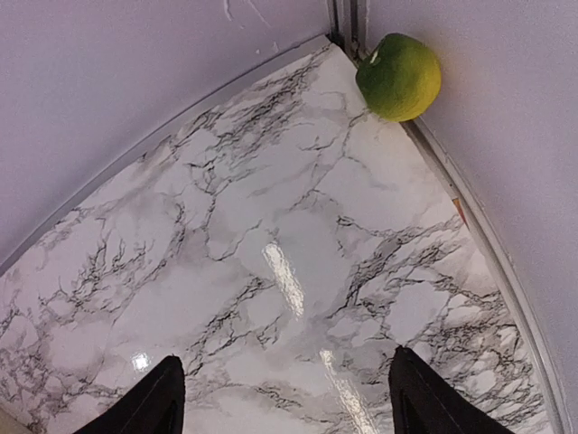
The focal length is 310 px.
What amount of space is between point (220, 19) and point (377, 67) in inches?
5.67

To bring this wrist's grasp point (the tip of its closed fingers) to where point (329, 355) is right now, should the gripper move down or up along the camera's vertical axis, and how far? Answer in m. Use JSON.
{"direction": "down", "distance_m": 0.064}

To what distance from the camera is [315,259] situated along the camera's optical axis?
0.834 ft

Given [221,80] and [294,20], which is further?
[221,80]

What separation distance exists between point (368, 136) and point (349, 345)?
0.18 metres

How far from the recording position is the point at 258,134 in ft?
0.94

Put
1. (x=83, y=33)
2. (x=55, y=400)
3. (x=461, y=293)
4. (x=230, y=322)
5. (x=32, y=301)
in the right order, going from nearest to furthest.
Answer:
(x=83, y=33) < (x=461, y=293) < (x=230, y=322) < (x=55, y=400) < (x=32, y=301)

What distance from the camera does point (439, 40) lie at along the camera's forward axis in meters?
0.20

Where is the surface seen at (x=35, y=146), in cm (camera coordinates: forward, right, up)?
(24.2, -24.8, 6.9)

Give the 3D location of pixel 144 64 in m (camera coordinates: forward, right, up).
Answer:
(0.243, -0.124, 0.136)

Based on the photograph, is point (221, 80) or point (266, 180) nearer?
point (266, 180)

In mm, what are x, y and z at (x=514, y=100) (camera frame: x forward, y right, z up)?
(155, 152, 74)

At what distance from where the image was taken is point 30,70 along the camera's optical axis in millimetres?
176

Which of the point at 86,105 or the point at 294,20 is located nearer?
the point at 86,105

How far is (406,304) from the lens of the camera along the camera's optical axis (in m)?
0.23

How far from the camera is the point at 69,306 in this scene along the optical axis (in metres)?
0.30

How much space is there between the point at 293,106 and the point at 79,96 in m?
0.20

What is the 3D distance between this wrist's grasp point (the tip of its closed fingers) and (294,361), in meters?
0.16

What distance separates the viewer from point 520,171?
17.9 centimetres

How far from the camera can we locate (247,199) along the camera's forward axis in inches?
10.87

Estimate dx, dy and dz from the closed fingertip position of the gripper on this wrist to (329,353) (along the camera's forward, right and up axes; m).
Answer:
(0.143, 0.038, -0.062)

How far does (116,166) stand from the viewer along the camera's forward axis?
31.9 centimetres

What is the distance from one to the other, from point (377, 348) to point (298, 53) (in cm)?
29.6

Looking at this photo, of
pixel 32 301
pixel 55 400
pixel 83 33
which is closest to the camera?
pixel 83 33

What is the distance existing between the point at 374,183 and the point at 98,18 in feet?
0.86

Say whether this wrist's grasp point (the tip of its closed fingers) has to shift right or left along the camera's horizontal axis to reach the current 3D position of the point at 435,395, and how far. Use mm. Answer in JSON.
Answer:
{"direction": "right", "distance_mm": 39}

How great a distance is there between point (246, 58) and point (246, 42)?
2.1cm
